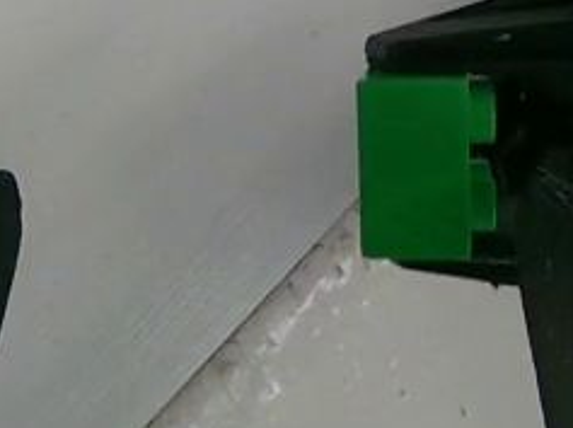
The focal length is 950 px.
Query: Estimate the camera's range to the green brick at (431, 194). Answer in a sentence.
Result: The camera sees the green brick at (431, 194) at a depth of 16.2 centimetres.
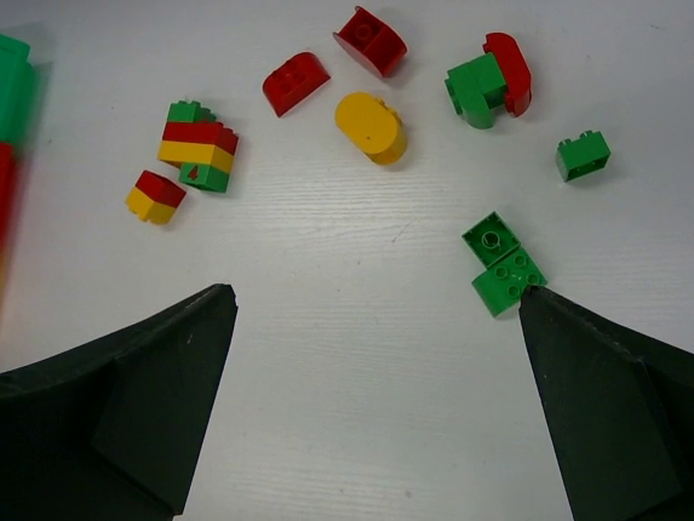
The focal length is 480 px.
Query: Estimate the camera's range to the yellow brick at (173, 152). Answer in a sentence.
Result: The camera sees the yellow brick at (173, 152) at a depth of 44.7 centimetres.
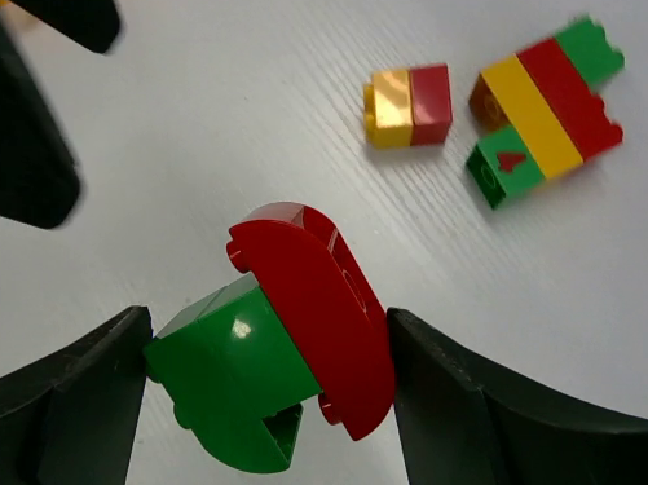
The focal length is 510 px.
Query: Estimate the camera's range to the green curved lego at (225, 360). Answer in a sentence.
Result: The camera sees the green curved lego at (225, 360) at a depth of 12.7 centimetres.
